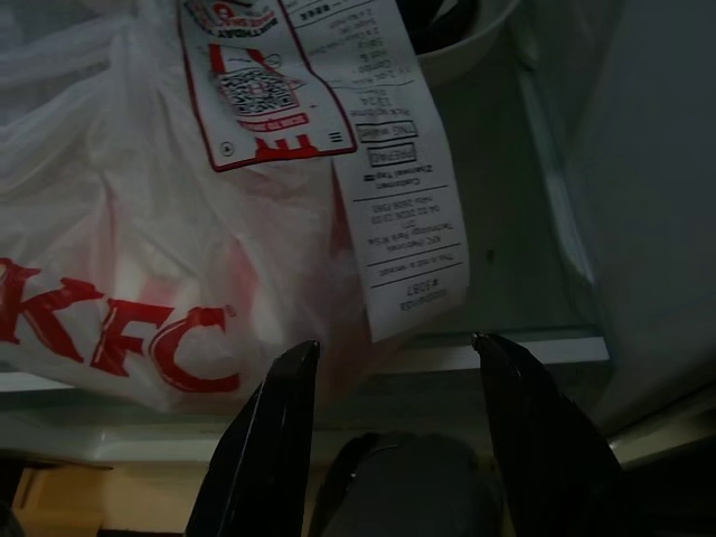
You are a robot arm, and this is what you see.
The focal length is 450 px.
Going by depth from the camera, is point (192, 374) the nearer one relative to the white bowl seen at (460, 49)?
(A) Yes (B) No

(A) Yes

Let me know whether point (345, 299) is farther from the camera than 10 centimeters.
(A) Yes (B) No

(A) Yes

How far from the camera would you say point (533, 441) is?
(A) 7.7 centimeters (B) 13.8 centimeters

(A) 7.7 centimeters

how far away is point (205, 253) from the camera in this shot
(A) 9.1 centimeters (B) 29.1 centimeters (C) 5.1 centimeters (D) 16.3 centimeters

(D) 16.3 centimeters

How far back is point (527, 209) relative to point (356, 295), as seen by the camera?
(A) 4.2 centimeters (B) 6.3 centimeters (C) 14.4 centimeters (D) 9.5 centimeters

(D) 9.5 centimeters

